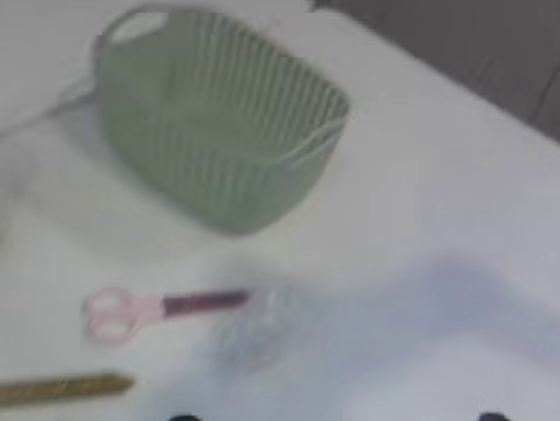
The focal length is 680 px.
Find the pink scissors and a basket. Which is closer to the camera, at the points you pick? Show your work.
Pink scissors: at (116, 314), depth ~ 50.6 cm
Basket: at (231, 125), depth ~ 66.8 cm
Depths: 50.6 < 66.8
Closer: pink scissors
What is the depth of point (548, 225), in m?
0.699
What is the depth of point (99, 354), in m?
0.480
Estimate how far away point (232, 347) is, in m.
0.509
